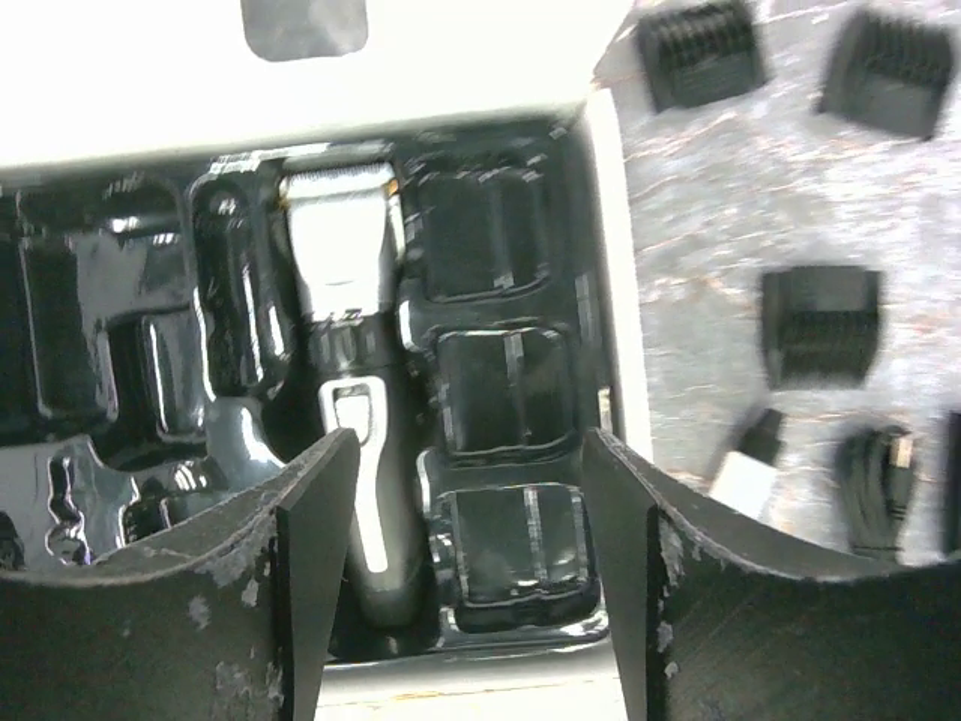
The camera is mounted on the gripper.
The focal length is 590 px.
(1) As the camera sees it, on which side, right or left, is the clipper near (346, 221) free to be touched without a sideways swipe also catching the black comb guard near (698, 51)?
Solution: left
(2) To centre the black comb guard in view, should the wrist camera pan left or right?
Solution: right
